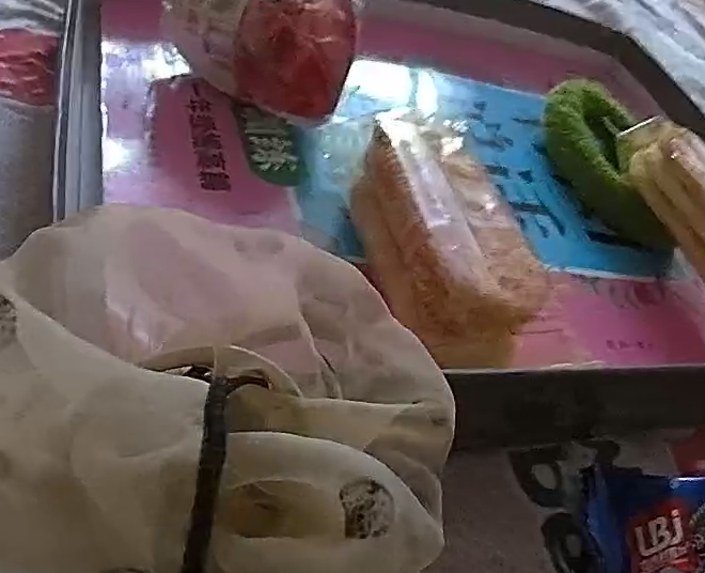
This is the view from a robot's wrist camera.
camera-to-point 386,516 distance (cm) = 7.9
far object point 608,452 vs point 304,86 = point 304,86
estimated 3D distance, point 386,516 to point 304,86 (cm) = 16.1
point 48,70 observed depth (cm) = 21.8
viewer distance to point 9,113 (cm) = 19.5
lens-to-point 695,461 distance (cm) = 19.0
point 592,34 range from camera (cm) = 35.2
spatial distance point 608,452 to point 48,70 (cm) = 22.9
